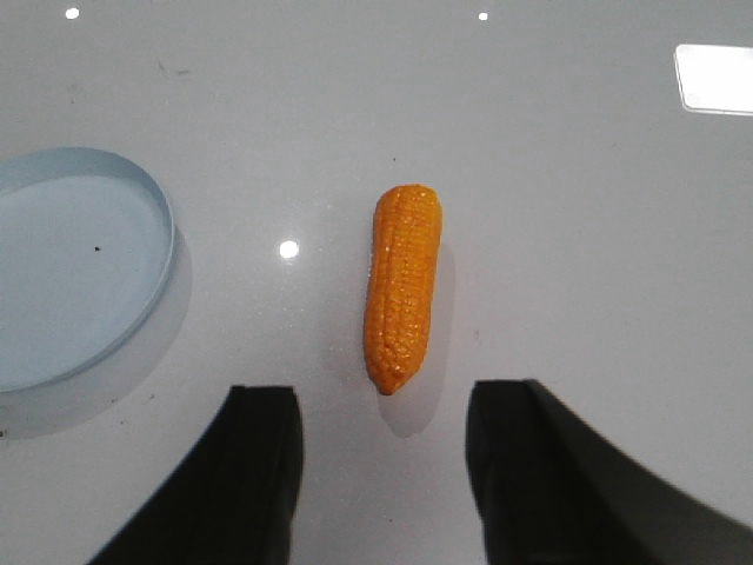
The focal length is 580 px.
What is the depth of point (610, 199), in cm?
40.9
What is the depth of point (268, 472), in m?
0.087
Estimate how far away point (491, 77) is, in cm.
47.1
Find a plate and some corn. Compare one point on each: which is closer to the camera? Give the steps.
Plate: at (87, 228), depth ≈ 41.1 cm
Corn: at (408, 211), depth ≈ 35.5 cm
Compare the depths: 35.5 < 41.1
Closer to the camera: corn
